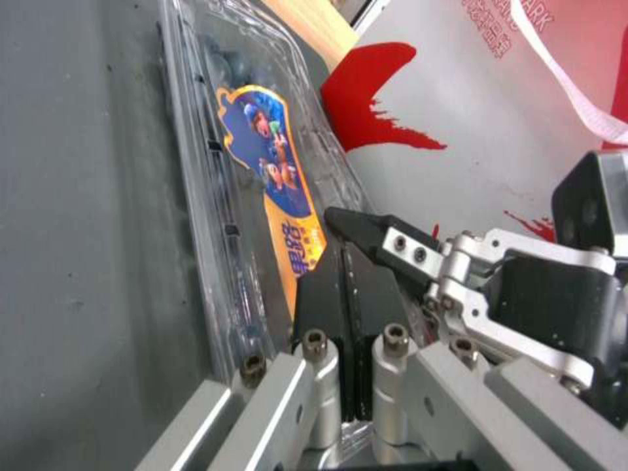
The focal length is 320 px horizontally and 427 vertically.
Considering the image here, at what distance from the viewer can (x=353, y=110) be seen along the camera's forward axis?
1.022 ft

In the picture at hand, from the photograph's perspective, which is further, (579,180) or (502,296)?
(579,180)

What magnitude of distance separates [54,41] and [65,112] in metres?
0.03

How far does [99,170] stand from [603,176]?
21.8 centimetres

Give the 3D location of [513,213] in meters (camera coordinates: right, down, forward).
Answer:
(0.139, -0.013, 0.221)

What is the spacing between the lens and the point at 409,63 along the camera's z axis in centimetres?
27.5

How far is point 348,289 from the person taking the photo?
0.11 metres

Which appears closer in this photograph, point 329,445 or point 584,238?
point 329,445

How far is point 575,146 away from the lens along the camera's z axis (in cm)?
19.8

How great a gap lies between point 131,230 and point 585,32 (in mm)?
264

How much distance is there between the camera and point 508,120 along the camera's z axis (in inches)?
8.71

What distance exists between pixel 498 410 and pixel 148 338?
4.41 inches

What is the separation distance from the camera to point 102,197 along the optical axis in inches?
4.98

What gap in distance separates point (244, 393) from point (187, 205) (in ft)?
0.31

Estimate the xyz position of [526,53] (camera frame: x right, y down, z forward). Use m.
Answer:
(0.145, -0.094, 0.214)

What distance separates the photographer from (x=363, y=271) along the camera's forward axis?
4.59 inches

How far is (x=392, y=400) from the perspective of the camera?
8.5cm

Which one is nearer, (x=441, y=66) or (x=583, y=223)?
(x=583, y=223)

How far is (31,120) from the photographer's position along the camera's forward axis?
0.390ft

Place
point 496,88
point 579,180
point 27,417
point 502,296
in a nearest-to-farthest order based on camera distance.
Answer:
point 27,417 < point 502,296 < point 579,180 < point 496,88

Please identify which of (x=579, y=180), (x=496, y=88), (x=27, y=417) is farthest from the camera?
(x=496, y=88)

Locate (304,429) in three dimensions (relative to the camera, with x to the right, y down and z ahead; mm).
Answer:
(-2, 36, 79)

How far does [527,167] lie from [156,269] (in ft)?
0.76
